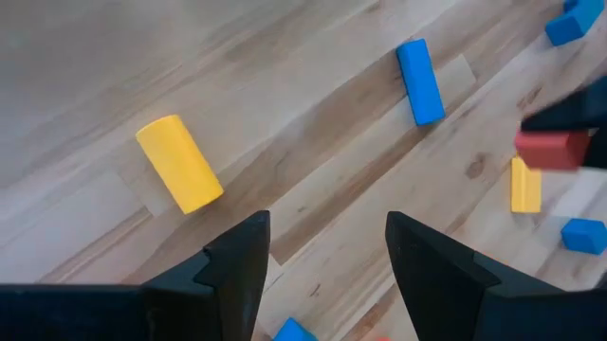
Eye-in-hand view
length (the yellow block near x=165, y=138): 6.0 cm
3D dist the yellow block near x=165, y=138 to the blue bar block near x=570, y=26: 44.7 cm
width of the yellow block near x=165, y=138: 3.0 cm
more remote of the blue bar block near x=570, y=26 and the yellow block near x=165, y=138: the blue bar block
